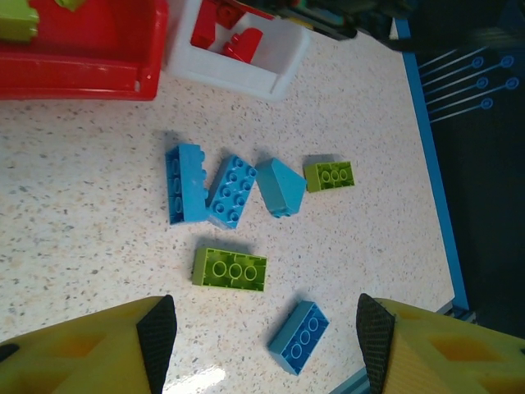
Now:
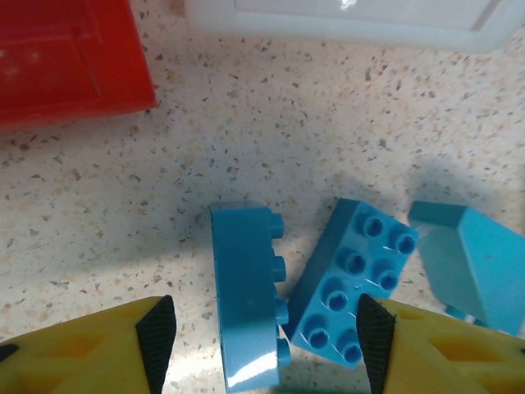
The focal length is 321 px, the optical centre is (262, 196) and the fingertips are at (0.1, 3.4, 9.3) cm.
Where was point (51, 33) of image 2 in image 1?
[128, 66]
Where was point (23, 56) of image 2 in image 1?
[115, 72]
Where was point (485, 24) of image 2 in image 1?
[274, 90]
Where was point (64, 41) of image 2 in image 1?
[133, 70]
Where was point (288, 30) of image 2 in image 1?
[203, 81]
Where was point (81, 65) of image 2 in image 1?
[135, 78]
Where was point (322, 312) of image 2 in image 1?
[221, 198]
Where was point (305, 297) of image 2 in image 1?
[213, 191]
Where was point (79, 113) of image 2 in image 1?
[123, 97]
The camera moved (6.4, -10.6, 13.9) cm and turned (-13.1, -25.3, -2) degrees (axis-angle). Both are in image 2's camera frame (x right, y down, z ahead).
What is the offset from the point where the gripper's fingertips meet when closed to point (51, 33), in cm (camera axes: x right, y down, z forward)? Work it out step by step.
Same point in image 1: (128, 66)
Lens distortion: small
Without the rotation = (128, 66) rotated by (13.1, 25.3, 2) degrees = (277, -18)
Shift in x = 277 - 51 = 226 px
Pixels from centre = 277 - 262 = 15 px
Depth = (focal length * move right - pixels from centre * move ahead) / shift = (321 * 6.4 - 15 * 13.9) / 226 = (2054.4 - 208.5) / 226 = 1845.9 / 226 = 8.2 cm
Right of the camera = (x - centre x) * depth / focal length = (51 - 262) * 8.2 / 321 = -5.4 cm
Down from the camera = (y - centre y) * depth / focal length = (33 - 196) * 8.2 / 321 = -4.2 cm
From the fingertips = (right, down, depth) - fingertips = (-5.4, -4.2, 8.2) - (0.1, 3.4, 9.3) = (-5.5, -7.6, -1.1) cm
Would the fingertips close on that exact spot? no
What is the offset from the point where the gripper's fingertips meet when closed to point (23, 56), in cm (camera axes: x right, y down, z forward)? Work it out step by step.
Same point in image 1: (115, 72)
Lens distortion: small
Without the rotation = (115, 72) rotated by (13.1, 25.3, 2) degrees = (264, -8)
Shift in x = 264 - 23 = 241 px
Pixels from centre = 264 - 262 = 2 px
Depth = (focal length * move right - pixels from centre * move ahead) / shift = (321 * 6.4 - 2 * 13.9) / 241 = (2054.4 - 27.8) / 241 = 2026.6 / 241 = 8.4 cm
Right of the camera = (x - centre x) * depth / focal length = (23 - 262) * 8.4 / 321 = -6.3 cm
Down from the camera = (y - centre y) * depth / focal length = (56 - 196) * 8.4 / 321 = -3.7 cm
From the fingertips = (right, down, depth) - fingertips = (-6.3, -3.7, 8.4) - (0.1, 3.4, 9.3) = (-6.4, -7.1, -0.9) cm
Would the fingertips close on that exact spot? no
